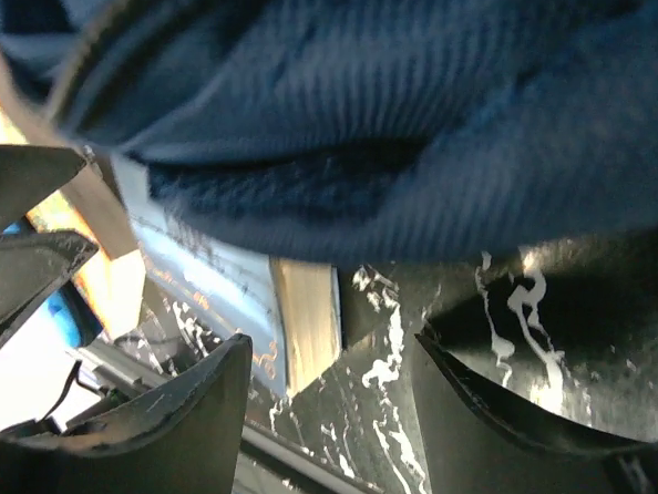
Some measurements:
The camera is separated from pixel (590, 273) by 4.1 in.
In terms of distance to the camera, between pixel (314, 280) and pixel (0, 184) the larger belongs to pixel (0, 184).
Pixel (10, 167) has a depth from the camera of 9.5 in.
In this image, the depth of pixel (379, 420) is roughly 7.9 in.
